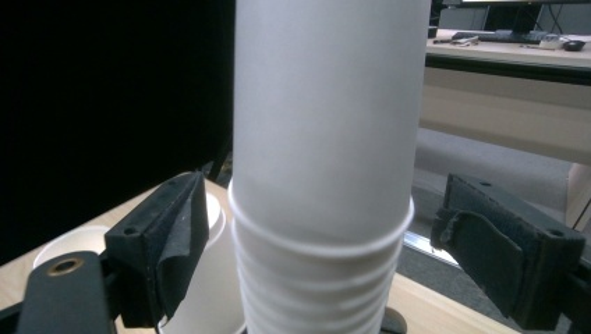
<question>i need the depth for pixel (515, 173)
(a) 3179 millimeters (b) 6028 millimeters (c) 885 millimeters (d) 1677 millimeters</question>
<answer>(d) 1677 millimeters</answer>
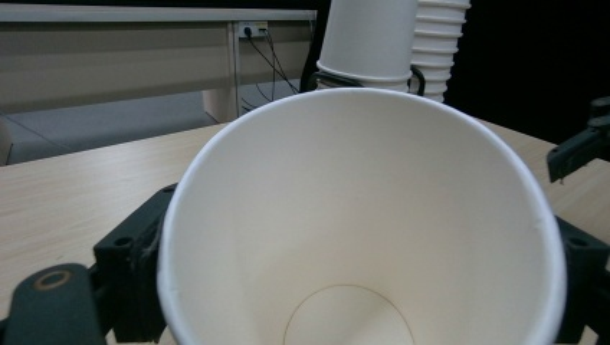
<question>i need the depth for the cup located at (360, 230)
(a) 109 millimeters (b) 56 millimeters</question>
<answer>(a) 109 millimeters</answer>
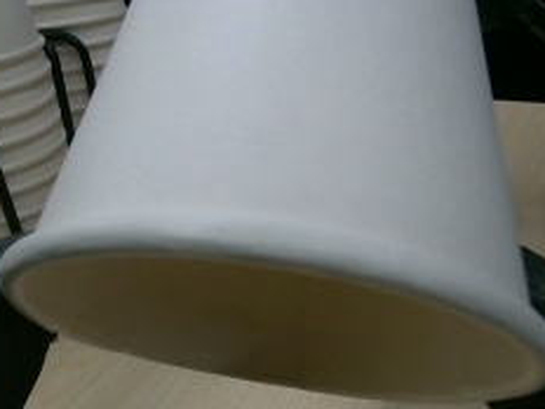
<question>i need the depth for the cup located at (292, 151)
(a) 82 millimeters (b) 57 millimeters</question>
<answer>(b) 57 millimeters</answer>
